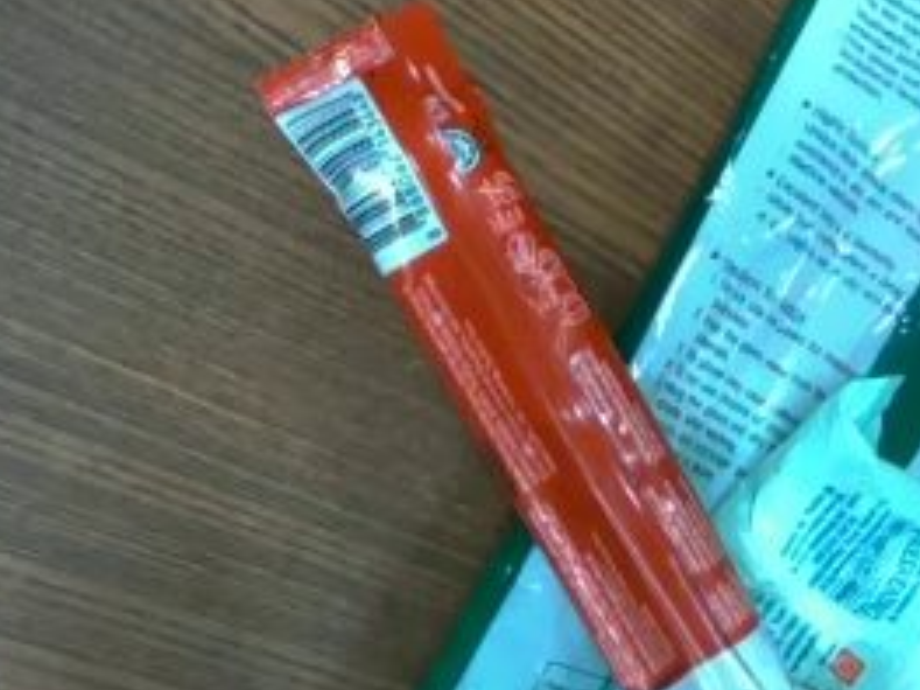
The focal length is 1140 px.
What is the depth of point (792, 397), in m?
0.218
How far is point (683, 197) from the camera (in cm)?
22.1
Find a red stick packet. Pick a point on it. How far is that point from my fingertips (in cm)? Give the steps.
Where the fingertips would meet: at (563, 670), depth ≈ 9.5 cm
Red stick packet: at (379, 110), depth ≈ 19.2 cm
Forward = object depth − fingertip depth = 19.2 − 9.5 = 9.7 cm
Right of the fingertips ≈ -3.2 cm
Down from the fingertips ≈ -6.0 cm
Total distance = √(forward² + right² + down²) = √(9.7² + (-3.2)² + (-6.0)²) = 11.8 cm
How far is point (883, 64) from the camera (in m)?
0.222
